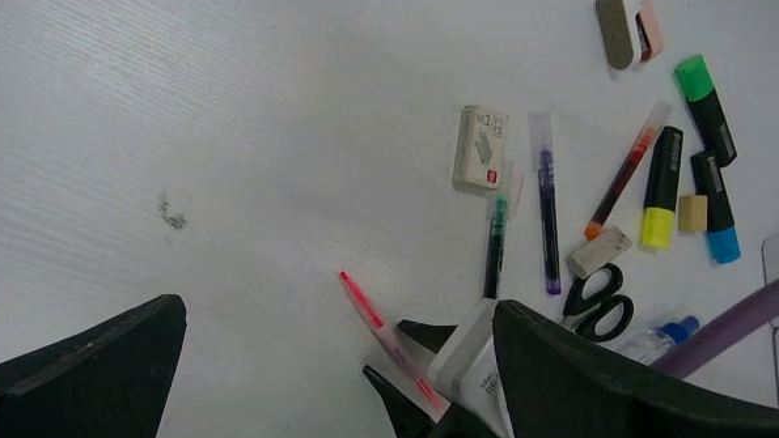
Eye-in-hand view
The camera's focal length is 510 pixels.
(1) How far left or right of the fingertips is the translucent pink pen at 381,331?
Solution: 23 mm right.
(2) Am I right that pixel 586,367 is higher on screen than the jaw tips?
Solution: Nope.
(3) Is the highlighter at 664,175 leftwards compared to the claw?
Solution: Nope.
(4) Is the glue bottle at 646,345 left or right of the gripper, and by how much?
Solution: 243 mm right.
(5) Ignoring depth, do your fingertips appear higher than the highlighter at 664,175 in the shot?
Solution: Nope.
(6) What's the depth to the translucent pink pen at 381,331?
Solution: ~342 mm.
